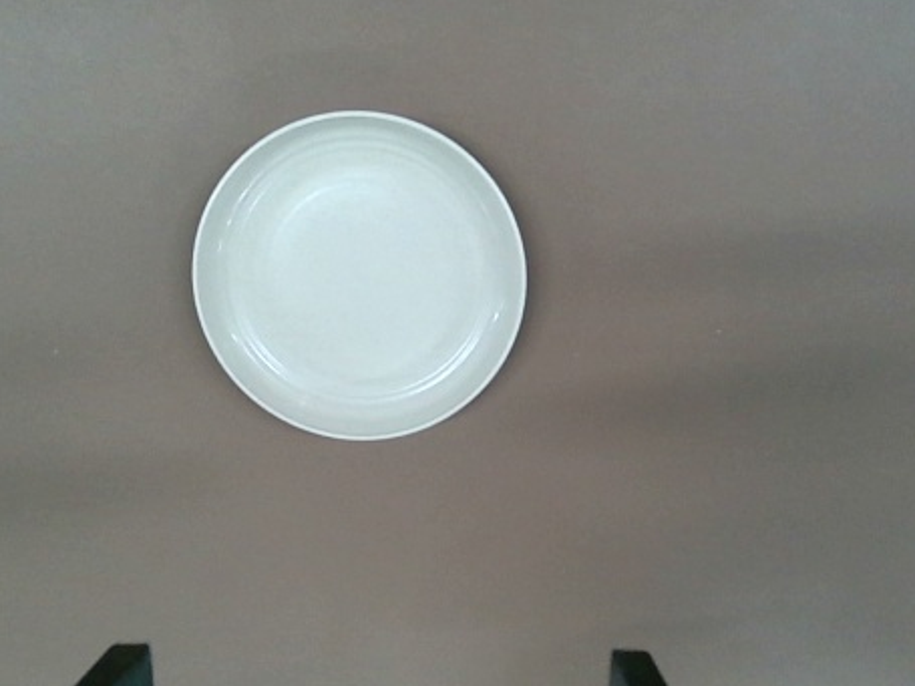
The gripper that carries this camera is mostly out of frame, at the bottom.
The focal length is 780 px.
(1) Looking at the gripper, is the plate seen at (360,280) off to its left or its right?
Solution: Left!
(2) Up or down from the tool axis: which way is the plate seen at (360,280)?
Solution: Go up.
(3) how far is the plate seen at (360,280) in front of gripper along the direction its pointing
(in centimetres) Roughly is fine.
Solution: It's 33 centimetres.
